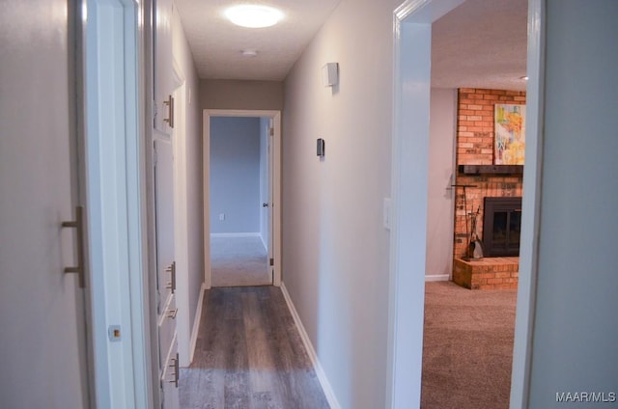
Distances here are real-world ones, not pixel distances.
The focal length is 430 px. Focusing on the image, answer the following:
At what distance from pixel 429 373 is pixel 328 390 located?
2.52 feet

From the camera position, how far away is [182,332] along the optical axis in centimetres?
317

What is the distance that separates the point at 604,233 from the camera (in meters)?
0.76

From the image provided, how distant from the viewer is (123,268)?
55.0 inches

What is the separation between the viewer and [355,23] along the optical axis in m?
2.22

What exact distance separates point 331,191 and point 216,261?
14.3 ft

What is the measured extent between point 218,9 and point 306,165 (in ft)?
4.73

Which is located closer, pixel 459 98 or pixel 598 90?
pixel 598 90

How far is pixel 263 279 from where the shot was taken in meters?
5.72

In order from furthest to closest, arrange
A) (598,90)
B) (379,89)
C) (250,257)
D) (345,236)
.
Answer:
(250,257)
(345,236)
(379,89)
(598,90)

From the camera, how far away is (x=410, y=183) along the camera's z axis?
1655mm

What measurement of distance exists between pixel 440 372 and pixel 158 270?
2.28m

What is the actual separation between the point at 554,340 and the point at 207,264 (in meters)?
4.78

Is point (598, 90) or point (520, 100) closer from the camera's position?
point (598, 90)

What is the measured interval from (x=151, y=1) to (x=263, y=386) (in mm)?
2423

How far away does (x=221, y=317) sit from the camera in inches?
167

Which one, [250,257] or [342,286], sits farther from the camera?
[250,257]

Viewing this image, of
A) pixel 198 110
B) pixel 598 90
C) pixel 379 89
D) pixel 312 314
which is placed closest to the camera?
pixel 598 90

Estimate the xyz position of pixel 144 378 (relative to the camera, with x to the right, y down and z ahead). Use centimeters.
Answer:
(-55, 58, 145)

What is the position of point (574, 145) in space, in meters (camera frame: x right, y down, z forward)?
(0.50, -0.11, 0.81)

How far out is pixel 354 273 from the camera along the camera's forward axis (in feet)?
7.52

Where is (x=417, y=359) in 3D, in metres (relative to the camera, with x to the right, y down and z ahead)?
(0.43, 0.61, 1.72)

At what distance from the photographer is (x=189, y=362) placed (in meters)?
3.24
